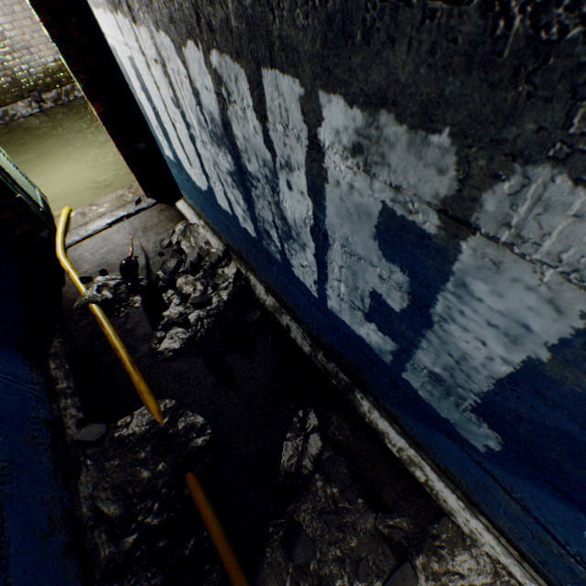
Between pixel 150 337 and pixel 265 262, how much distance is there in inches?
48.6

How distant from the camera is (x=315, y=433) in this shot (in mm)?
1813

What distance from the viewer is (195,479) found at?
1.76 m

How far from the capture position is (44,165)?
5.48 metres

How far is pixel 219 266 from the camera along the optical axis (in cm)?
273

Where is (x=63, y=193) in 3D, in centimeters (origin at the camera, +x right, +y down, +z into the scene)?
(-382, -166, 488)

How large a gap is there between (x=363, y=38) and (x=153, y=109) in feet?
7.31

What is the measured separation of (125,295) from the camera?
8.86 ft

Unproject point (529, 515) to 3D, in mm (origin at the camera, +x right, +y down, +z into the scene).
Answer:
(864, 814, 1069)

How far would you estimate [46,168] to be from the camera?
5.48 meters

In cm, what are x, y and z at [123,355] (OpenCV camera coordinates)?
(-134, 49, 231)

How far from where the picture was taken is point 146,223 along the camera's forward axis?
133 inches

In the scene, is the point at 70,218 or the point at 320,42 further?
the point at 70,218

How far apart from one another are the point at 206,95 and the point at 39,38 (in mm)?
7133

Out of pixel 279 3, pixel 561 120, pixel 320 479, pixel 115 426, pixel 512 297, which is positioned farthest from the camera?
pixel 115 426

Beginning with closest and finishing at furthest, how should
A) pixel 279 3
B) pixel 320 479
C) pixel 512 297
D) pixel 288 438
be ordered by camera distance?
pixel 512 297 < pixel 279 3 < pixel 320 479 < pixel 288 438

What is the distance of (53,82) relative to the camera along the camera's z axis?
5922mm

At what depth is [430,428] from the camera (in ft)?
4.43

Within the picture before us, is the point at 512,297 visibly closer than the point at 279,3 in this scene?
Yes

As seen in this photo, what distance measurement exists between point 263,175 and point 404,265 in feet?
2.53

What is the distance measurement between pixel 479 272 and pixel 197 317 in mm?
2078

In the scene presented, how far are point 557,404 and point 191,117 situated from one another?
1959mm

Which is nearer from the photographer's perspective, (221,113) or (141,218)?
(221,113)
